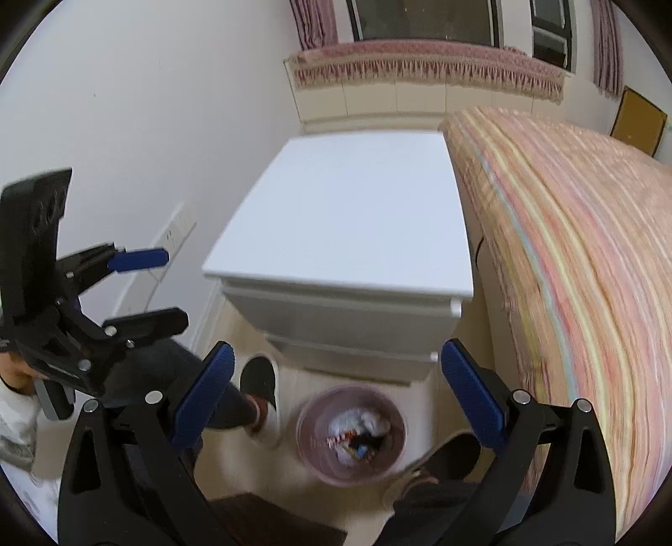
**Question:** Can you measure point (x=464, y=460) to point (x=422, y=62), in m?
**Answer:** 1.873 m

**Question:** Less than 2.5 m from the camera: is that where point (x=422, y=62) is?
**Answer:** Yes

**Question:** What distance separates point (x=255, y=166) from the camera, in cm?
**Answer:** 110.5 cm

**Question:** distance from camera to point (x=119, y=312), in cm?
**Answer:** 46.1 cm

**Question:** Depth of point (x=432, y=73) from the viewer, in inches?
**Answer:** 46.0 in

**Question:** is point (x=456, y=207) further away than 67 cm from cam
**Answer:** No

